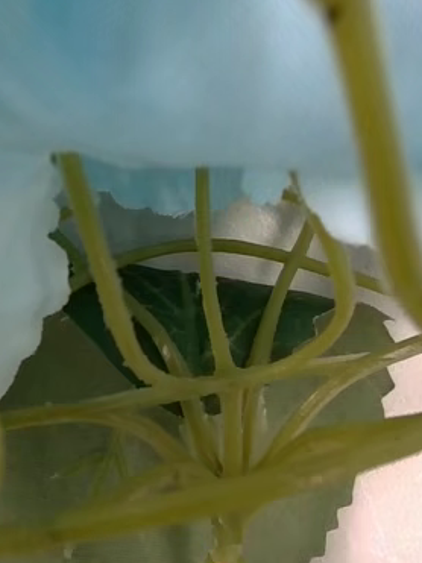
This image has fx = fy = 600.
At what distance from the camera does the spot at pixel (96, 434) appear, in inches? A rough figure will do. around 4 inches
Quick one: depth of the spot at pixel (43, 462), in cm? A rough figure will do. around 11 centimeters
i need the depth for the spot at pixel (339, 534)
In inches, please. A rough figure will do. around 4 inches
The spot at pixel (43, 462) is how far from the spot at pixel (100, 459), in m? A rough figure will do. around 0.01 meters
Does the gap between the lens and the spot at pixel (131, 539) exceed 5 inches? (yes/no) no
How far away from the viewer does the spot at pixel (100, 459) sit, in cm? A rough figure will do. around 11 centimeters
